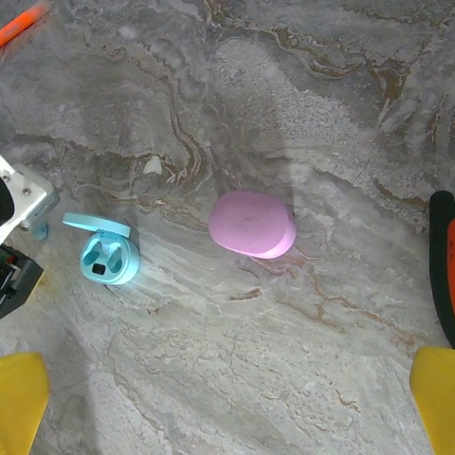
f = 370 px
Query: If you push the teal charging case @ (x=109, y=258) toward the centre of the photo, on which side of it are you, right or left?
Result: Left
Query: Compared with panning right, does panning the camera left carry less or more chance of the teal charging case @ (x=109, y=258) blocking the middle of the view?
Result: More
